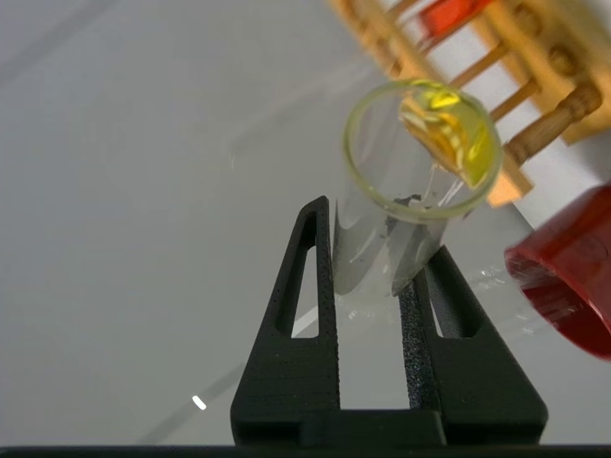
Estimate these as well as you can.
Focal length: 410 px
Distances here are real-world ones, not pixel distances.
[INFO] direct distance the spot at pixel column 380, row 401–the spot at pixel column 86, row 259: 34 cm
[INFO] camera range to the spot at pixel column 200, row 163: 43 cm
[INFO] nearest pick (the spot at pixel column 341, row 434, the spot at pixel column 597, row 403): the spot at pixel column 341, row 434
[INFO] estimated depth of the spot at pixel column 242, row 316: 43 cm
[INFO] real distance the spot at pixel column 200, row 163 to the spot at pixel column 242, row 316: 17 cm
